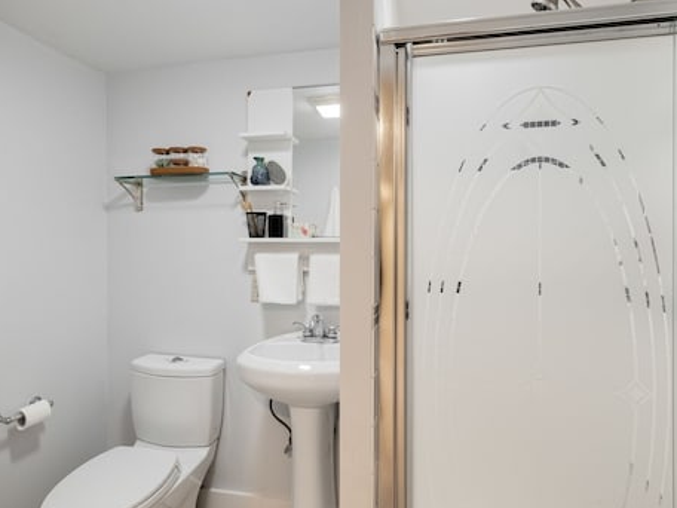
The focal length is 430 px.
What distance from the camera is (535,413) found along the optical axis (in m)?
1.10

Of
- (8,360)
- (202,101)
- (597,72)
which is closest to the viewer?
(597,72)

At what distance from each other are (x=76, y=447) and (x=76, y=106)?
1660 millimetres

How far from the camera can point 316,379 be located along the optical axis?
1.47 metres

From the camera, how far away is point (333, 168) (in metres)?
2.02

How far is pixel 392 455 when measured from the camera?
3.81ft

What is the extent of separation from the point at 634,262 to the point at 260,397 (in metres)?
1.63

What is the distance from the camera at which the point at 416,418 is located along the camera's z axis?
3.86ft

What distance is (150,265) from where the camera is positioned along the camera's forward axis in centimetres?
224

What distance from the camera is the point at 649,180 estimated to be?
41.5 inches

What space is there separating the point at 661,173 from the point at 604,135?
0.16 meters

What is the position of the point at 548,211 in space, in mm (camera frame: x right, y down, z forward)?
(546, -109, 1099)

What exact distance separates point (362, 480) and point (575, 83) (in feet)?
3.88

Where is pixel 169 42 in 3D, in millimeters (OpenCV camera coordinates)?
(-757, -955, 1979)

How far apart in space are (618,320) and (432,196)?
1.85ft

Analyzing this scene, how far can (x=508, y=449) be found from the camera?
1.11 m

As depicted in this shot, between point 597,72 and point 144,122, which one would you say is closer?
point 597,72

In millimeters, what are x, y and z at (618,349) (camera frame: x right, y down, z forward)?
(709, 242, 1063)

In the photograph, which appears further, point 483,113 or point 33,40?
point 33,40

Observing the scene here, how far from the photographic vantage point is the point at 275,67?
2.06 m

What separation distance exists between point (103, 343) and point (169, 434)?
635 millimetres

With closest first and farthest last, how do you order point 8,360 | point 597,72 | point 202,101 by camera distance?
point 597,72 < point 8,360 < point 202,101
